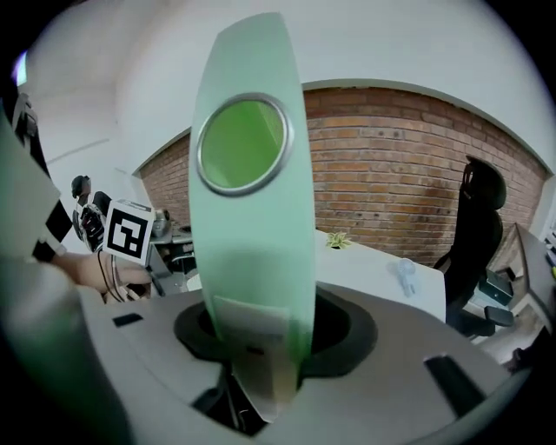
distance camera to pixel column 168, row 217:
183 millimetres.
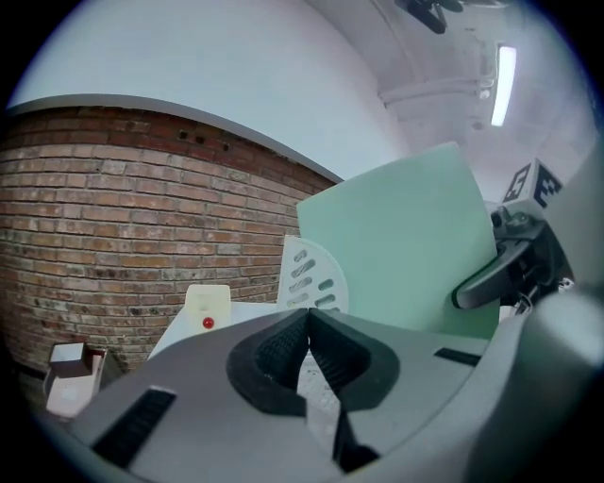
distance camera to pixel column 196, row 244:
521 millimetres.
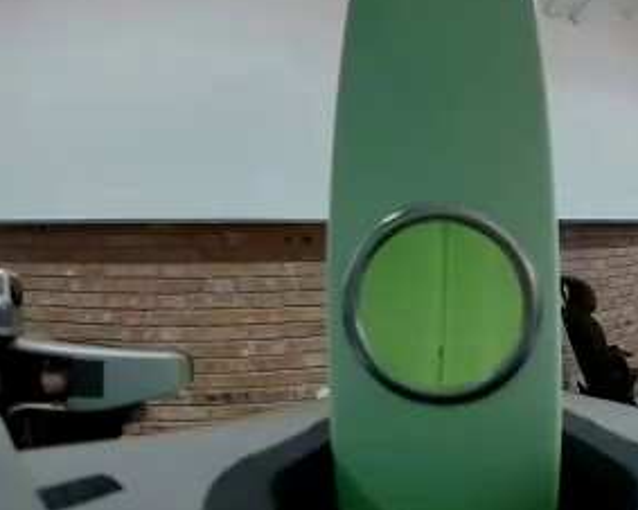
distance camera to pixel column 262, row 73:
1334 millimetres.
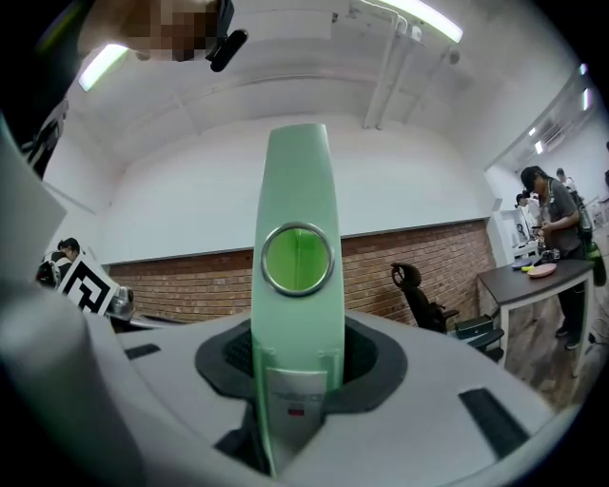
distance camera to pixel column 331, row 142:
1322 millimetres.
